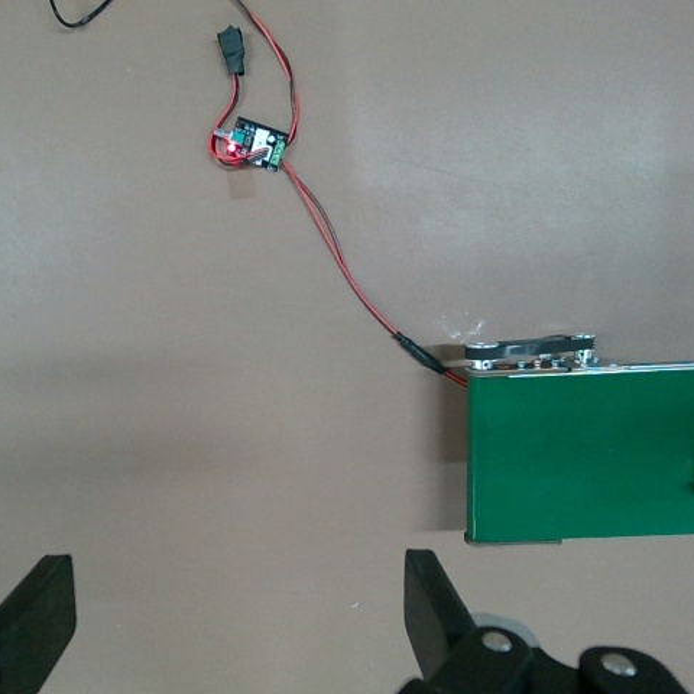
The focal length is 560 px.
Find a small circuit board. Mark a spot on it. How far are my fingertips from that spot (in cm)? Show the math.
Where the fingertips would meet: pixel (242, 565), depth: about 16.4 cm
Small circuit board: pixel (249, 138), depth: about 49.8 cm
Forward = object depth - fingertip depth = 49.8 - 16.4 = 33.4 cm
Right of the fingertips: about -1.5 cm
Down from the fingertips: about -25.4 cm
Total distance = sqrt(forward^2 + right^2 + down^2) = sqrt(33.4^2 + (-1.5)^2 + (-25.4)^2) = 42.0 cm
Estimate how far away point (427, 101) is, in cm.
50.1
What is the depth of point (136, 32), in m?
0.497
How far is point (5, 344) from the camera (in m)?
0.543
